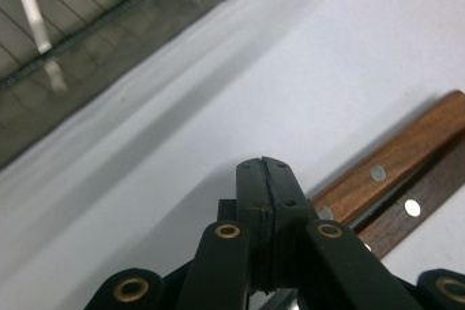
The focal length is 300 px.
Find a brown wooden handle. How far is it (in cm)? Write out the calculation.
Position in the image: (382, 170)
Edge pixels: (386, 144), (407, 172)
Apparent size = √((407 − 386)² + (172 − 144)²) = 35 px
Real size ≈ 1.3 cm
Depth = focal length × real size / apparent size = 300 × 1.3 / 35 = 11.1 cm
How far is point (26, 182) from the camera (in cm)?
10.2
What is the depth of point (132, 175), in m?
0.11
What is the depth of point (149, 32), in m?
0.11
